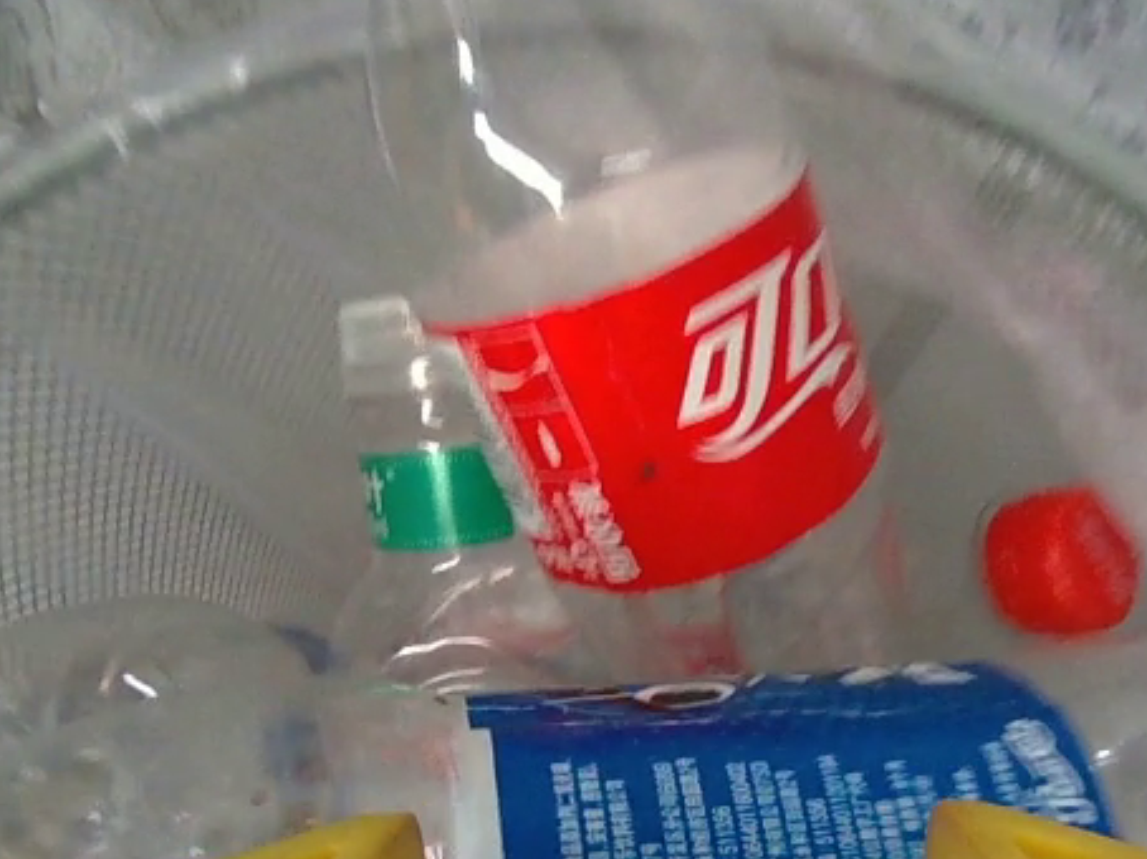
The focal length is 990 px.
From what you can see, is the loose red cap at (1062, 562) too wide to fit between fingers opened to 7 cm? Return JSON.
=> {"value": false}
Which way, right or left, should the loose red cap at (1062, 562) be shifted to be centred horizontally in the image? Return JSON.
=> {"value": "left"}
